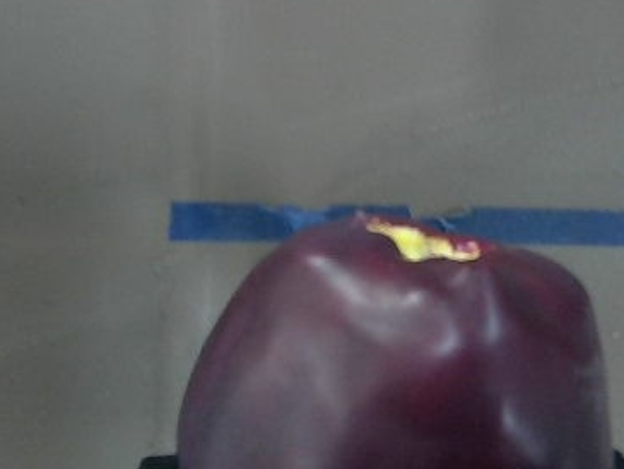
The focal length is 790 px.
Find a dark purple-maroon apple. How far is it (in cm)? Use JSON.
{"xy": [397, 435], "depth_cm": 13.0}
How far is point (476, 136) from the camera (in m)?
0.199
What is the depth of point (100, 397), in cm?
19.9
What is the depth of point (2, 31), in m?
0.178
